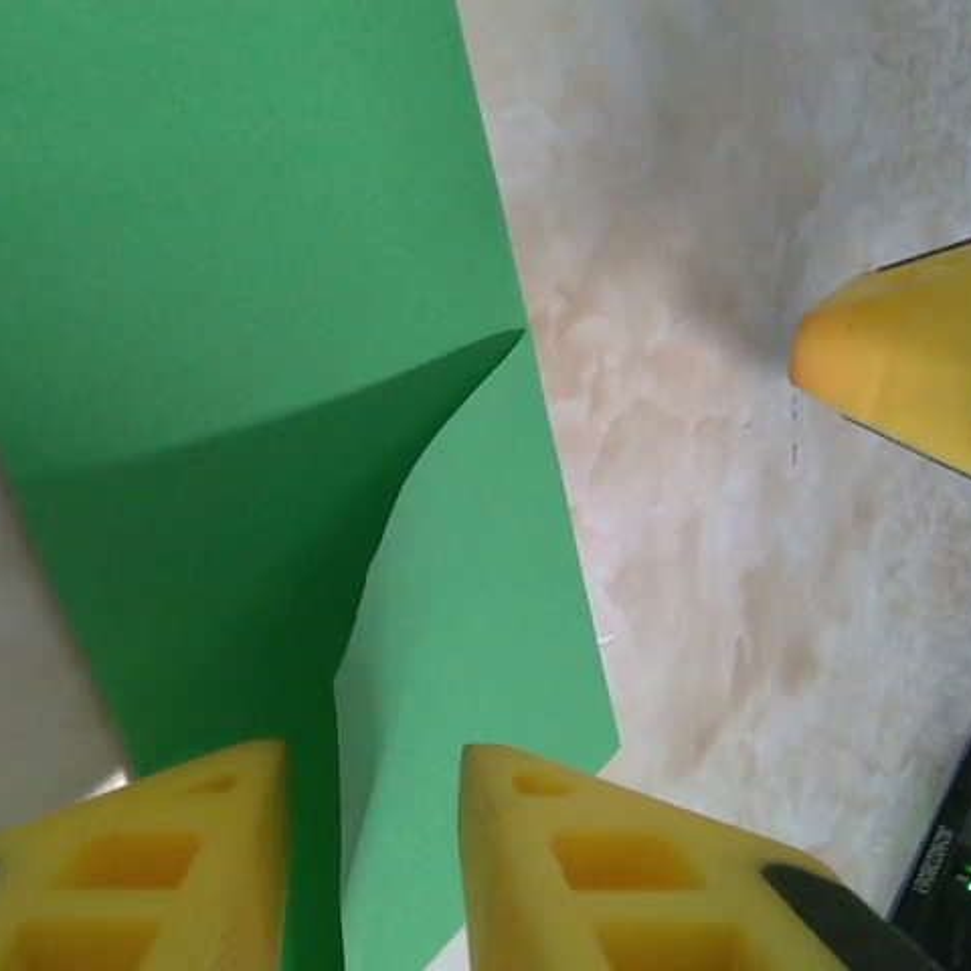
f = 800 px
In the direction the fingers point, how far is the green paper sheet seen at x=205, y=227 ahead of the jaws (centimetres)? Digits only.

4

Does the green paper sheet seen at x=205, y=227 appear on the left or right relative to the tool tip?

left

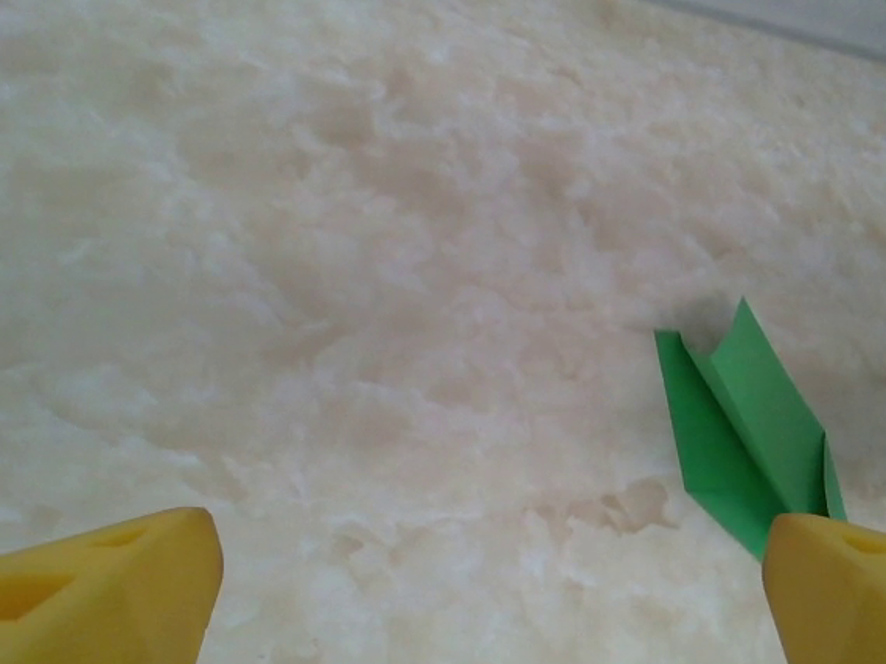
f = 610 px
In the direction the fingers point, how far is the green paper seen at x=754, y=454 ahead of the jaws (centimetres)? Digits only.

18

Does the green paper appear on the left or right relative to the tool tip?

right

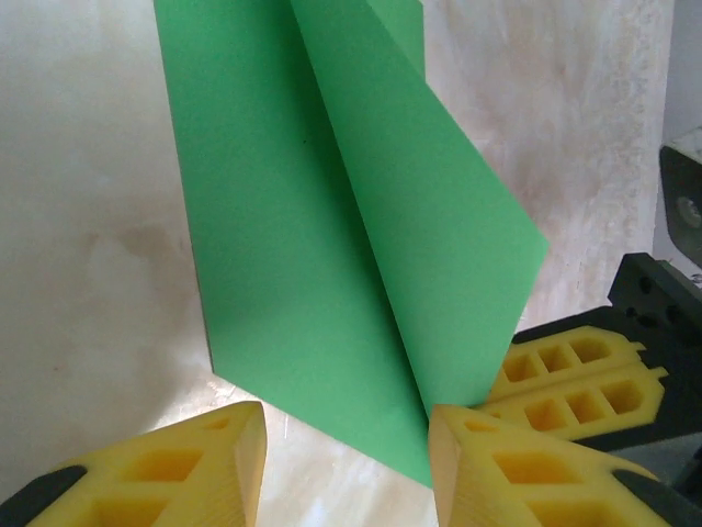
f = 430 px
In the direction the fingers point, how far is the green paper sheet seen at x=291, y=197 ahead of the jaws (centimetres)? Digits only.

5

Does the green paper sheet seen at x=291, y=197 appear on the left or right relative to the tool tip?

left

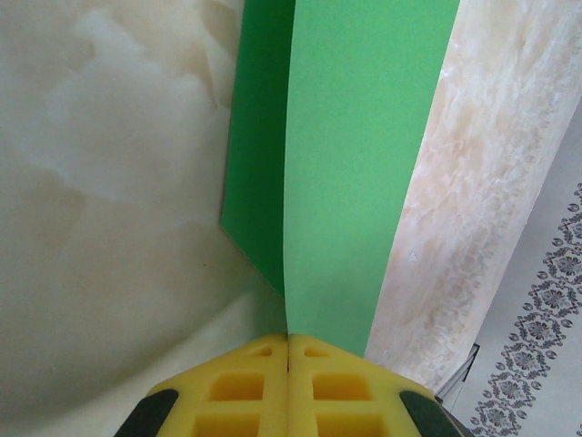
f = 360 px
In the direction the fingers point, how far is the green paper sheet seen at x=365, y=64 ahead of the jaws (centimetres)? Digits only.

3

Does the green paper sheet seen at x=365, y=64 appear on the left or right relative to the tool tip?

right

